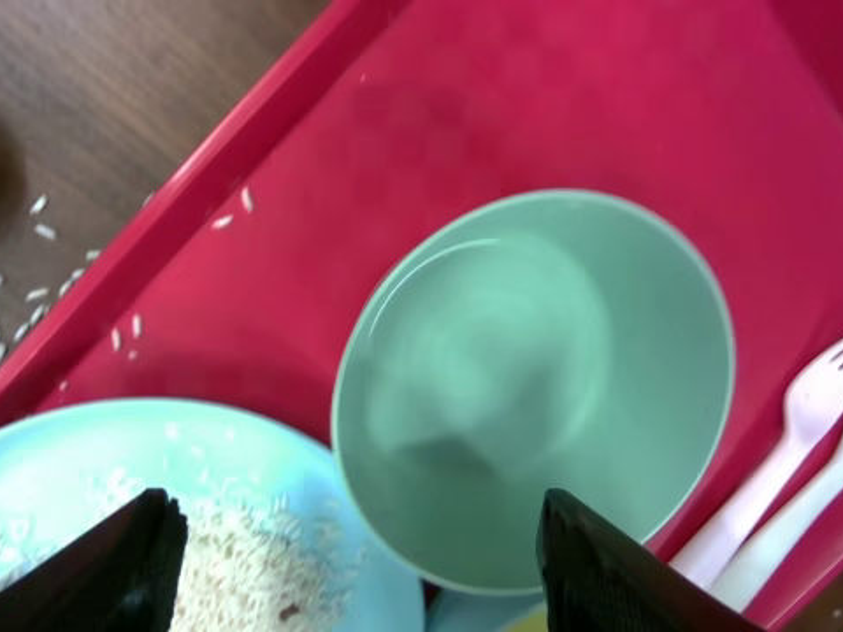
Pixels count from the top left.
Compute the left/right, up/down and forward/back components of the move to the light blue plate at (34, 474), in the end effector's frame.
Left by 104 mm, down by 53 mm, forward by 69 mm
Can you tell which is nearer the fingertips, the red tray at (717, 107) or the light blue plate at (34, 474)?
The light blue plate
